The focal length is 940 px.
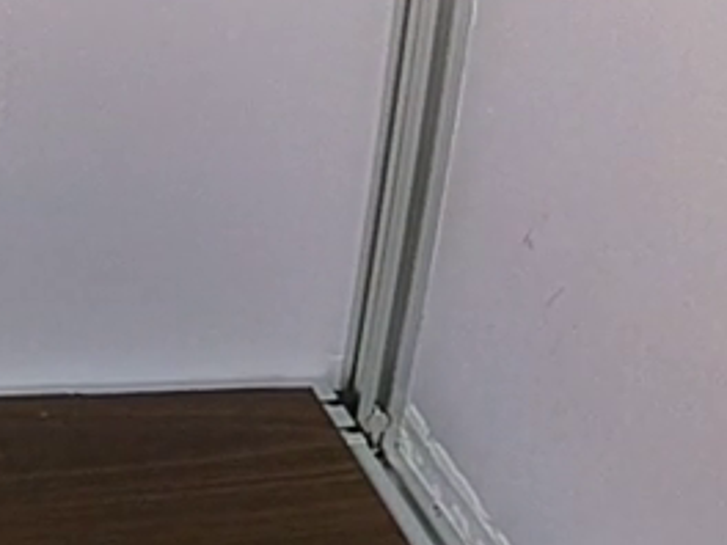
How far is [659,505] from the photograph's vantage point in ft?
1.06

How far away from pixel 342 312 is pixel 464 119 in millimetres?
127

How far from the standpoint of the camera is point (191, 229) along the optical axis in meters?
0.47

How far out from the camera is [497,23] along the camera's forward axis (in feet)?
1.45

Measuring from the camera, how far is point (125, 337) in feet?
1.56

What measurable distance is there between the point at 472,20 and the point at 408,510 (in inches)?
9.52

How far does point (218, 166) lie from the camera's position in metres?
0.47

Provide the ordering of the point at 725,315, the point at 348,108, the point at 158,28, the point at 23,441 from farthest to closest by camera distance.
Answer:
the point at 348,108
the point at 158,28
the point at 23,441
the point at 725,315

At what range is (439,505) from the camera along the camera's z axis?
429 mm

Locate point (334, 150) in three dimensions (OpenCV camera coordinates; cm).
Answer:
(-1.5, -6.4, 48.7)

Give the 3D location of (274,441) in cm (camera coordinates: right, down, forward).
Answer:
(-4.3, 8.1, 44.2)

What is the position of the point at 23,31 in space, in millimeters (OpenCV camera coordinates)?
(-156, -117, 410)

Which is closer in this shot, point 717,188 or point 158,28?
point 717,188

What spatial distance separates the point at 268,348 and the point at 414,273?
8.9cm

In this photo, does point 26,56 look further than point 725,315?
Yes

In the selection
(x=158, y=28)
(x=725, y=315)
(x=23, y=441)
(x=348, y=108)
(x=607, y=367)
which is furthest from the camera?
(x=348, y=108)

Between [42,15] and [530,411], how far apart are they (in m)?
0.29

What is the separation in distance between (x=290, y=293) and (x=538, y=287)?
0.15 meters

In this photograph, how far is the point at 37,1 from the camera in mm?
408

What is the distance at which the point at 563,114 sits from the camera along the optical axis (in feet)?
1.28

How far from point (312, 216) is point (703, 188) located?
232 mm

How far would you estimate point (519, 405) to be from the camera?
0.42 meters
